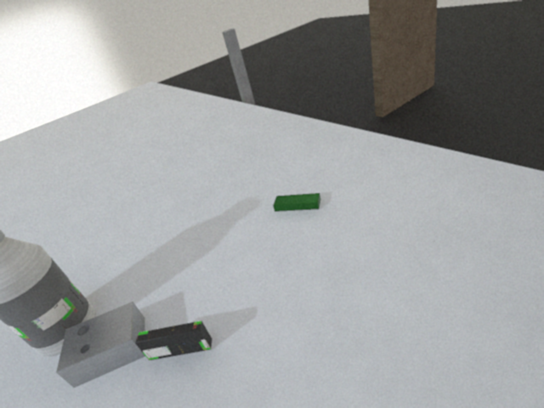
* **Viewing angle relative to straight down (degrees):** 56 degrees
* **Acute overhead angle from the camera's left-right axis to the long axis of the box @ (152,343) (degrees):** 2 degrees
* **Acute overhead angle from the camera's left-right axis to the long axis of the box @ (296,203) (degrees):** 13 degrees
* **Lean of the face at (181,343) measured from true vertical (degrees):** 0 degrees
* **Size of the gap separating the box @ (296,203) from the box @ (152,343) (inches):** 7 in
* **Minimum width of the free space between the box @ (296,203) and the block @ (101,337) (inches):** 7 in
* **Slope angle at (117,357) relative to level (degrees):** 90 degrees
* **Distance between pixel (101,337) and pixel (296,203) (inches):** 9 in
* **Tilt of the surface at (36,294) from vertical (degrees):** 0 degrees
